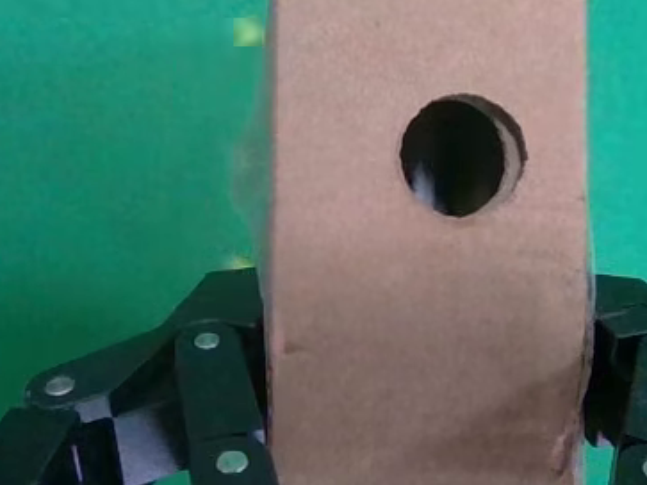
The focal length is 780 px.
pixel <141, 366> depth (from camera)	11.6 centimeters
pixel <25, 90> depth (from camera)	38.0 centimeters
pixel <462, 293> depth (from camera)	11.6 centimeters
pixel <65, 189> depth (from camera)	37.9 centimeters
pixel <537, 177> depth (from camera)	11.6 centimeters
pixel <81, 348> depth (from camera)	37.7 centimeters
